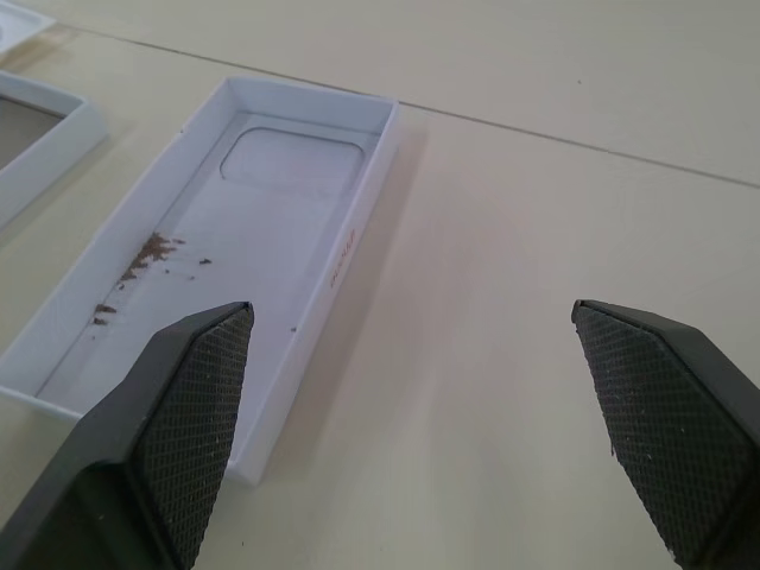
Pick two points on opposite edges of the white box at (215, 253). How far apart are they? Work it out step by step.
True size ~ 10.7 cm
Opposite edges: (114, 212), (331, 302)
Apparent size = sqrt((331 - 114)**2 + (302 - 212)**2) = 235 px
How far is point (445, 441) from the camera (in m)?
0.170
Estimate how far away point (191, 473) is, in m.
0.069
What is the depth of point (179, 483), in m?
0.066
